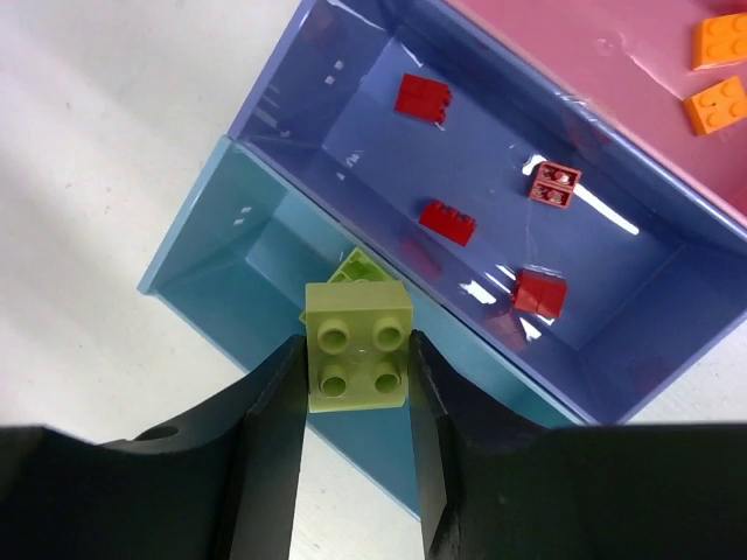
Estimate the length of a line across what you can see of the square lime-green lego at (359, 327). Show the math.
True span ≈ 4.0 cm
Edge pixels: (358, 282), (362, 408)
Apparent span = sqrt((362 - 358)^2 + (408 - 282)^2) = 126 px
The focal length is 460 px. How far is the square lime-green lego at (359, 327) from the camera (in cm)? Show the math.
Distance from the camera = focal length * true span / apparent span = 460 * 4.0 / 126 = 14.6 cm
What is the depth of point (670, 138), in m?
0.19
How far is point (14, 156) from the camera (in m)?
0.28
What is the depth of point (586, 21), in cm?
18.6
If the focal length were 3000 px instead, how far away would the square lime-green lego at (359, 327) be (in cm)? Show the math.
Distance from the camera = focal length * true span / apparent span = 3000 * 4.0 / 126 = 95.2 cm
